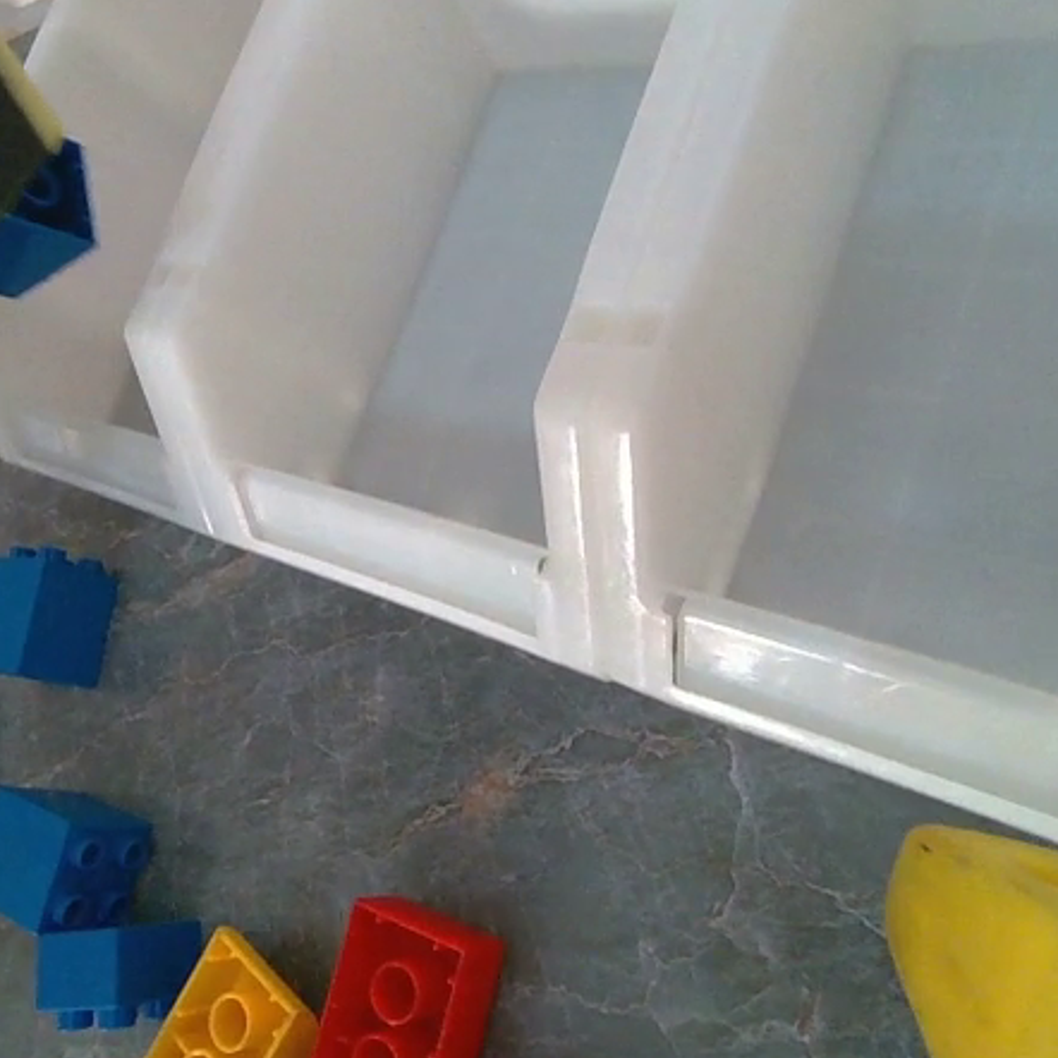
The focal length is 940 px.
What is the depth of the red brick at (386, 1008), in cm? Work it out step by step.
True span ≈ 3.7 cm
Edges: (330, 994), (485, 1035)
Span in the image = √((485 − 330)² + (1035 − 994)²) = 160 px
Distance from the camera = focal length × true span ÷ span in the image = 940 × 3.7 ÷ 160 = 21.7 cm
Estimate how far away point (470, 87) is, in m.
0.287
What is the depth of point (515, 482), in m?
0.252
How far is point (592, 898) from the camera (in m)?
0.213
